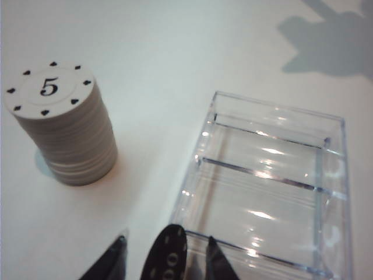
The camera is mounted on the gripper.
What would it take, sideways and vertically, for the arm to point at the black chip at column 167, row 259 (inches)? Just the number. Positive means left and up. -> [0.0, -0.2]
